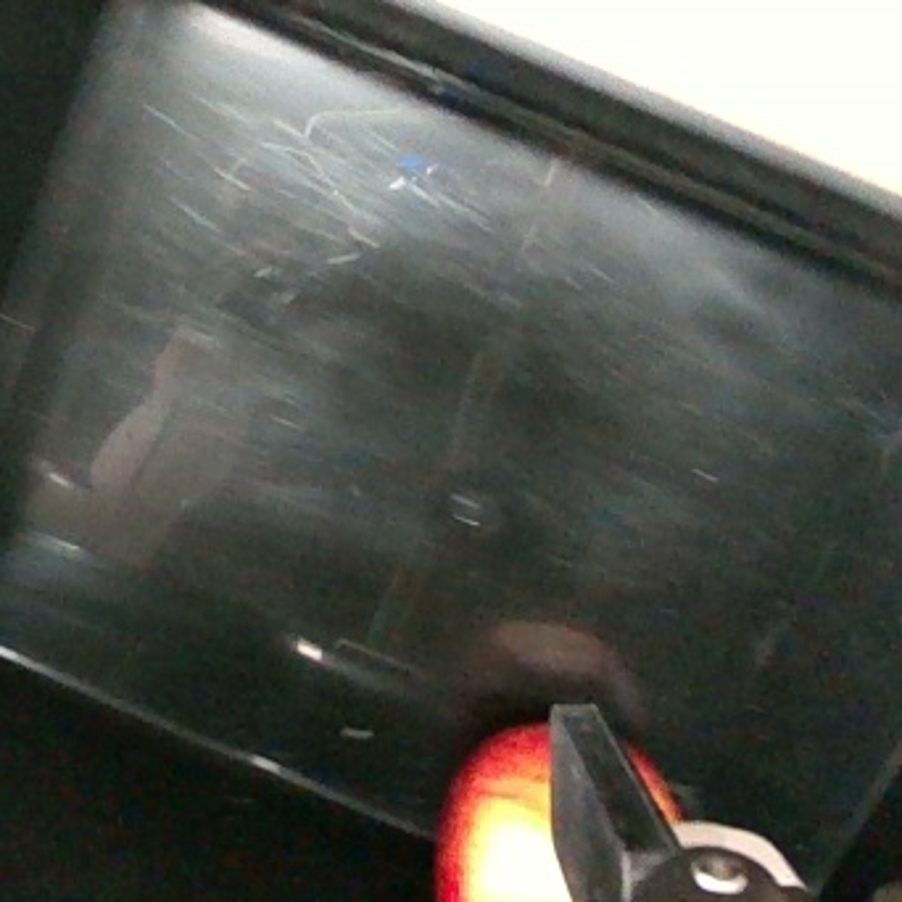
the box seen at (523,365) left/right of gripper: right
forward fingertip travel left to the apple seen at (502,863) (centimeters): 9
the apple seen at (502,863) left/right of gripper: right
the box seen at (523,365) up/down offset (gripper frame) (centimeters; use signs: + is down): -4
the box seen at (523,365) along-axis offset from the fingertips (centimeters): 14
